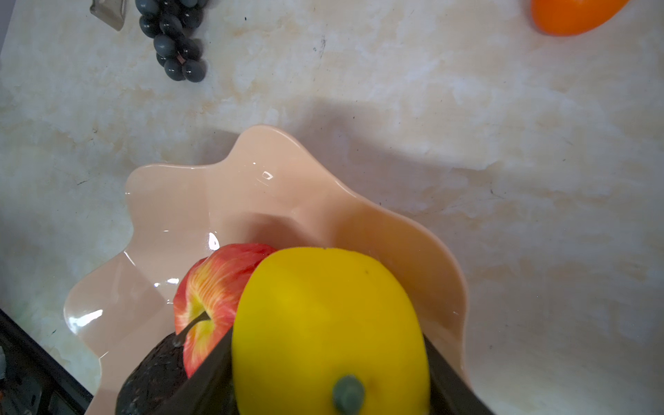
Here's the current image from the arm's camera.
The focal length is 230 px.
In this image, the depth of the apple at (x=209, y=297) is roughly 11.5 cm.
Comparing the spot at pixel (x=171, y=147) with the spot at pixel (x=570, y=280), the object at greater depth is the spot at pixel (x=171, y=147).
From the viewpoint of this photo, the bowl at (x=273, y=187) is 14.4 cm away.
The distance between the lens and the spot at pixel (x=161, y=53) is 21.2 cm.
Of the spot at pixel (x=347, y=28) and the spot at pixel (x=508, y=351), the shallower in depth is the spot at pixel (x=508, y=351).
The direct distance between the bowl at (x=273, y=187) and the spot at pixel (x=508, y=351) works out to 16.4 cm.
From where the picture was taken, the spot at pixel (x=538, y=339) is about 13.0 cm away.
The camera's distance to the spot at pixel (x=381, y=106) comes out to 17.1 cm.
